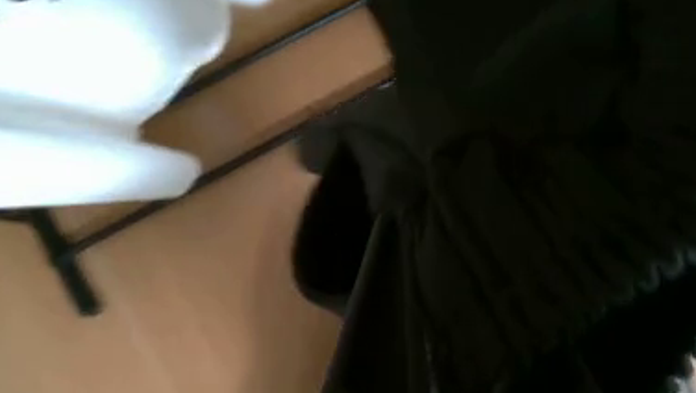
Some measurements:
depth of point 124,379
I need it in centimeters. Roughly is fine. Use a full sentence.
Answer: The distance between the lens and point 124,379 is 113 cm.
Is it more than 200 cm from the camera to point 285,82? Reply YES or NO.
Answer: NO
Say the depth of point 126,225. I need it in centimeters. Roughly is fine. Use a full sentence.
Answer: Relative to the camera, point 126,225 sits at a depth of 115 cm.
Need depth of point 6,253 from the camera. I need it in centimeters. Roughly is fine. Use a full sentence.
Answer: In camera coordinates, point 6,253 has a depth of 116 cm.
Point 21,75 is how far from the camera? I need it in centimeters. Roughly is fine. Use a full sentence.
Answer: Relative to the camera, point 21,75 sits at a depth of 55 cm.
